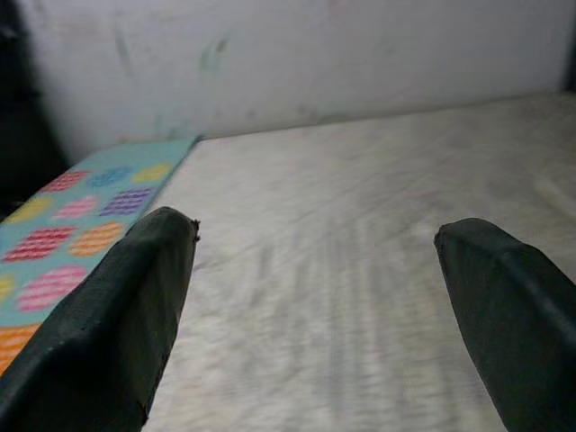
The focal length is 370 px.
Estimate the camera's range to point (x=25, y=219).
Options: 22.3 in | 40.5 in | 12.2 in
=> 40.5 in
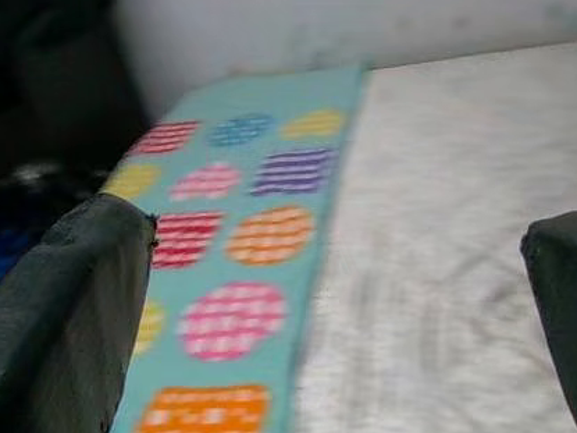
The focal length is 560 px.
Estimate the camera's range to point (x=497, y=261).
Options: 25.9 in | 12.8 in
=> 25.9 in
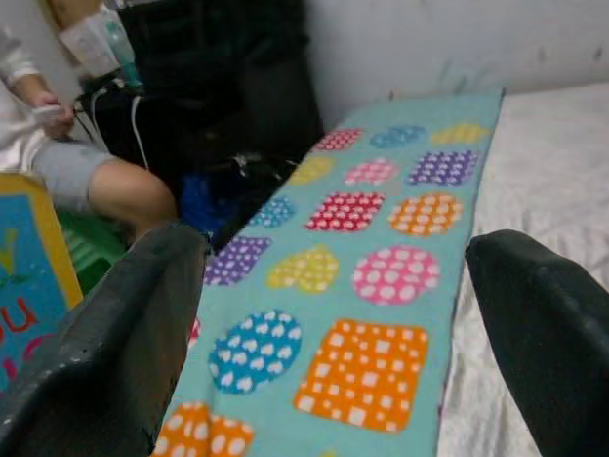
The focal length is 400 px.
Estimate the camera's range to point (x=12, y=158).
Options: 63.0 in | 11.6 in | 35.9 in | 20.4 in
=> 35.9 in
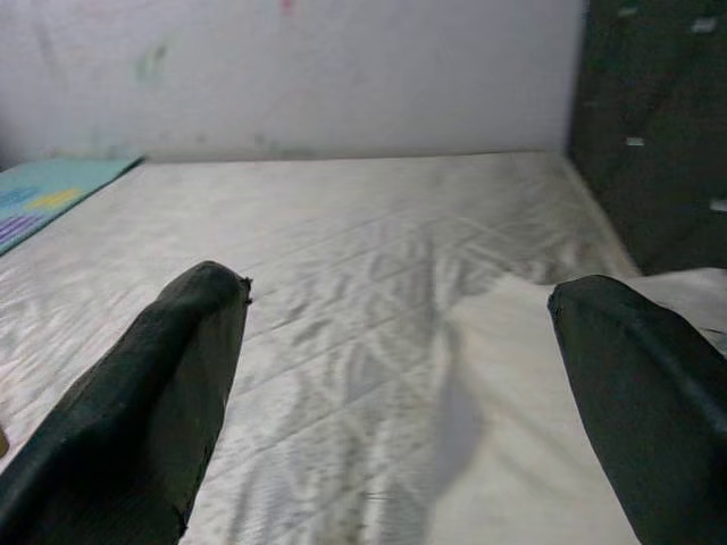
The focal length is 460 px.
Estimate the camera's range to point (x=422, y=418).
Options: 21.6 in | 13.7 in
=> 21.6 in
